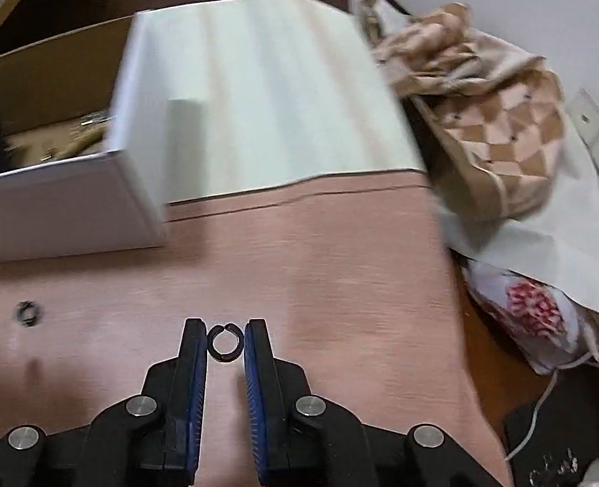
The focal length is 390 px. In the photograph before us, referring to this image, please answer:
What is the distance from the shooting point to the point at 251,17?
0.930 feet

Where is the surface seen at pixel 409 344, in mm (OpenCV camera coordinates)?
(51, 45, 165)

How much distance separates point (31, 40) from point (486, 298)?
5.587ft

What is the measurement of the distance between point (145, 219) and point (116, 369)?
7.0cm

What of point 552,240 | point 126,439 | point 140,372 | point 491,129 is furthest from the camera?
point 491,129

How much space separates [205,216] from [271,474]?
0.150 meters

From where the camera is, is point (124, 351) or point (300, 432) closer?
point (300, 432)

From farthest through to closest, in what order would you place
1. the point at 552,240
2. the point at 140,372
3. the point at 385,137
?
the point at 552,240
the point at 385,137
the point at 140,372

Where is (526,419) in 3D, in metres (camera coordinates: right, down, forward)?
(0.394, 0.287, 0.515)

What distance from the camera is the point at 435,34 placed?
53.0 cm

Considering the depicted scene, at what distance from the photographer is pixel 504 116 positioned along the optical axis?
554mm

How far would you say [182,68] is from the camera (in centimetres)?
25.6

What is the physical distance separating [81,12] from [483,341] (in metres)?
1.744

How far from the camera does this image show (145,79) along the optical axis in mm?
164

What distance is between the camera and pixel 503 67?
52.9 cm

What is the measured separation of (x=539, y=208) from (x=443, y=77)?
10.30 inches

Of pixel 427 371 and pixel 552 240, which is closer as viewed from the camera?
pixel 427 371

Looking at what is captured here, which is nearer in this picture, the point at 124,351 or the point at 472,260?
the point at 124,351

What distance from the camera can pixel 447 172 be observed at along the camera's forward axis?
2.022ft

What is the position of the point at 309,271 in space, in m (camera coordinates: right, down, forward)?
(0.005, 0.013, 0.180)

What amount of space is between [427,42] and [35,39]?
56.93 inches

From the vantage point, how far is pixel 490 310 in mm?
557

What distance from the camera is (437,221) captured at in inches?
7.96
